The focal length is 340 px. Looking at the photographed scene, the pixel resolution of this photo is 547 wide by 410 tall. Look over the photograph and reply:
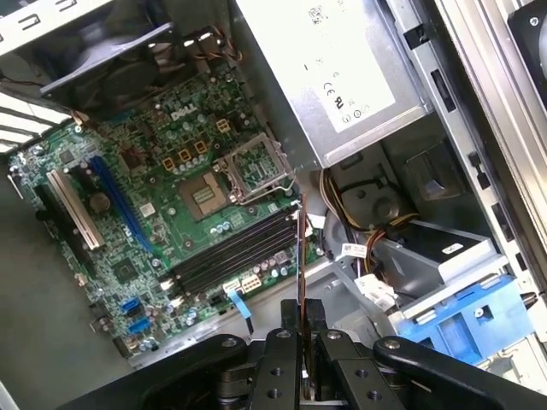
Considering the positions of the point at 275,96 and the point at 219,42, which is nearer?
the point at 275,96

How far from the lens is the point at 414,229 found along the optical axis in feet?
0.996

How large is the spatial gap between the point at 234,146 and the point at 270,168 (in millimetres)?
43

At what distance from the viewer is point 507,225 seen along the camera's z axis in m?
0.214

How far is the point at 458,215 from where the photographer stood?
255 mm

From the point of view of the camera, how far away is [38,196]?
334mm

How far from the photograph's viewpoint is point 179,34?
213 mm

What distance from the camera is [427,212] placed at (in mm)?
323

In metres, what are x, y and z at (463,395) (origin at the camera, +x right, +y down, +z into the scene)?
(0.049, 0.048, 0.086)

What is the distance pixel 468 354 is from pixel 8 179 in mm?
430

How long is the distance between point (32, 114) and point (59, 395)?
0.764 feet

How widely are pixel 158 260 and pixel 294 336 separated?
10.50 inches

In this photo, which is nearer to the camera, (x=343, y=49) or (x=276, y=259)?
(x=343, y=49)

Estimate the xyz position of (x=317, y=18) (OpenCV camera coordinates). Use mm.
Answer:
(27, -117, 205)

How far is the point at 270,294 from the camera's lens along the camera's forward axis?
14.93 inches

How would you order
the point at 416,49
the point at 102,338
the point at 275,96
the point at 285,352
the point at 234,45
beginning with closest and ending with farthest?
the point at 285,352
the point at 416,49
the point at 275,96
the point at 234,45
the point at 102,338

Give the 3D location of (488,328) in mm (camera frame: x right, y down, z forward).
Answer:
(139, 78, 217)

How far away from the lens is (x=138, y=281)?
0.354 meters

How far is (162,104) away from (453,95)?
0.867ft

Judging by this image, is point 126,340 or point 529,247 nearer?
point 529,247

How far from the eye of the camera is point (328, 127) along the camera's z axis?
0.211 m

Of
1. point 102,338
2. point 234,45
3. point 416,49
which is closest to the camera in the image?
point 416,49

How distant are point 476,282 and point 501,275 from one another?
17 millimetres
